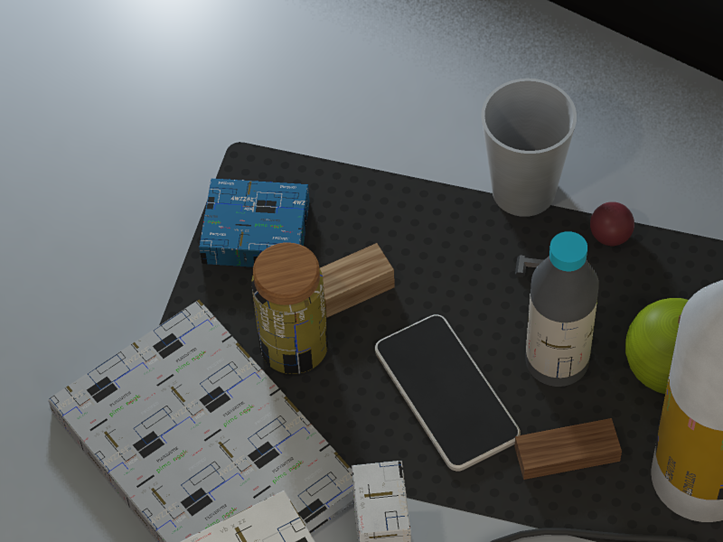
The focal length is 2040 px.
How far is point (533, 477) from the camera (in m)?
1.72
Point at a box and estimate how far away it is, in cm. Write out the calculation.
Pixel: (251, 219)
Edges: (203, 220), (305, 227)
Size in the image = √((305 - 203)² + (227 - 220)²) = 102 px
Real size ≈ 9.3 cm
Depth = focal length × real size / size in the image = 2040 × 9.3 / 102 = 186.0 cm
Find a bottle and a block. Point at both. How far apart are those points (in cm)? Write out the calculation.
Bottle: at (561, 313), depth ≈ 167.3 cm
Block: at (356, 279), depth ≈ 180.4 cm
Offset across the image ≈ 17.0 cm
Depth offset = 180.4 - 167.3 = 13.1 cm
Total distance = √(offset across the image² + depth offset²) = √(17.0² + 13.1²) = 21.5 cm
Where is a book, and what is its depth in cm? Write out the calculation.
Pixel: (199, 432)
Edges: (130, 508), (278, 387)
Size in the image = √((278 - 130)² + (508 - 387)²) = 191 px
Real size ≈ 16.3 cm
Depth = focal length × real size / size in the image = 2040 × 16.3 / 191 = 174.1 cm
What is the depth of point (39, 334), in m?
1.82
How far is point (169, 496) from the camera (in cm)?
169.8
